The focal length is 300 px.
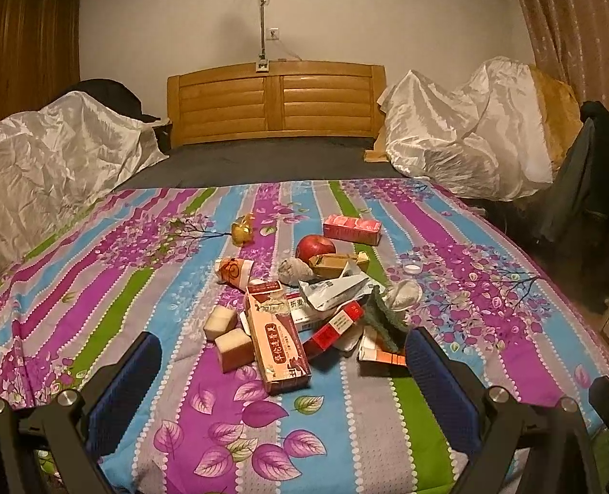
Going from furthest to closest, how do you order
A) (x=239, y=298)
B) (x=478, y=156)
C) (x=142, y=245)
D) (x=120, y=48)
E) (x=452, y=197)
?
(x=120, y=48), (x=478, y=156), (x=452, y=197), (x=142, y=245), (x=239, y=298)

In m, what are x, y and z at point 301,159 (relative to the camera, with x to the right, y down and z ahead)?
(-0.011, -0.424, 1.390)

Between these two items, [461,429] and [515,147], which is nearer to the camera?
[461,429]

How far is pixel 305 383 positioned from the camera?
13.10 inches

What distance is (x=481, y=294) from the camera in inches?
18.29

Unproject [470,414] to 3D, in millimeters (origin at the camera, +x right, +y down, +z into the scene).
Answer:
(48, 47, 65)

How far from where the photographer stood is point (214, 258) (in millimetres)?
609

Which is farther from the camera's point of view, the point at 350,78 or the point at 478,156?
the point at 350,78

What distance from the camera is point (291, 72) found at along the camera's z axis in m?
1.715

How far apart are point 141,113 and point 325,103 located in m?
1.340

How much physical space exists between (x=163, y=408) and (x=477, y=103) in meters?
1.993

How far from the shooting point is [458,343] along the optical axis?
14.86 inches

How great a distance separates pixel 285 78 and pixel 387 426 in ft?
6.467

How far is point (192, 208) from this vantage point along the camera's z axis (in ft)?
2.835

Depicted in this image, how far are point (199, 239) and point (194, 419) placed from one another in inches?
19.12

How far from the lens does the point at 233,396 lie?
0.310 metres

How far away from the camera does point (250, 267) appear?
479 millimetres

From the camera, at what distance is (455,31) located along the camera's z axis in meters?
1.526

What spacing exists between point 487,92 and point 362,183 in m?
1.289

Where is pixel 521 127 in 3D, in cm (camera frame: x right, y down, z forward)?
(123.0, -67.2, 122.2)

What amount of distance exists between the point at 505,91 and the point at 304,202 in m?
1.573

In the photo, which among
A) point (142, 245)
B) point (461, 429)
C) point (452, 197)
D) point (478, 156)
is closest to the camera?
point (461, 429)

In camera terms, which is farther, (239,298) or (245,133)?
(245,133)
